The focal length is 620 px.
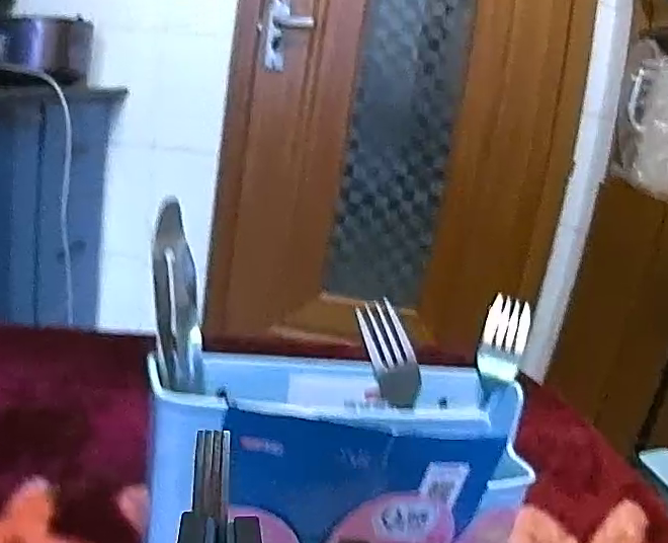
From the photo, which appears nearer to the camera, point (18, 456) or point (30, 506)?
point (30, 506)

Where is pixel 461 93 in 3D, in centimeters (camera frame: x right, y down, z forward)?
(31.7, -43.5, 146.4)

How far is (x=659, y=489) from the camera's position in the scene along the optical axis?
1.874 feet

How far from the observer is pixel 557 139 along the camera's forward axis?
1482 mm

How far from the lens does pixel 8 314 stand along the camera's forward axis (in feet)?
3.52

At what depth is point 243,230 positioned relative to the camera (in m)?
1.54

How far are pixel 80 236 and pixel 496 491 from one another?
132.2 cm

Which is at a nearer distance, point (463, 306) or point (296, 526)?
point (296, 526)

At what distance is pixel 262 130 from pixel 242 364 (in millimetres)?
1253

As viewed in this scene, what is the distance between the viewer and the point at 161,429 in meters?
0.23

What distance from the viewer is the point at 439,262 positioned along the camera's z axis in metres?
1.57

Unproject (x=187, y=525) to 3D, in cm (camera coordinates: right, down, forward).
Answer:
(-2.6, 4.6, 10.4)

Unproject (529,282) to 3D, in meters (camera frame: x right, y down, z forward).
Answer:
(0.512, 0.015, 1.577)

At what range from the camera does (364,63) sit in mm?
1442

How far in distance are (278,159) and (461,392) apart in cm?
122.7

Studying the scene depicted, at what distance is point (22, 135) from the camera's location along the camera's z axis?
3.346 feet

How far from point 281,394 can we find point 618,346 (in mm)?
1055

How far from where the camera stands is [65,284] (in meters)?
1.35

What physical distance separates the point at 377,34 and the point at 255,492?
4.493 ft

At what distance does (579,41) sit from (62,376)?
1.45 meters

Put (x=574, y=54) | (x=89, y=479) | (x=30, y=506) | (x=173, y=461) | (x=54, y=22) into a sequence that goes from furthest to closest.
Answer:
(x=574, y=54) > (x=54, y=22) > (x=89, y=479) > (x=30, y=506) > (x=173, y=461)

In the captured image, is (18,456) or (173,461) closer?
(173,461)

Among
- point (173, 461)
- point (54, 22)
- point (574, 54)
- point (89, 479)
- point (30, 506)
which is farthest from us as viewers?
point (574, 54)
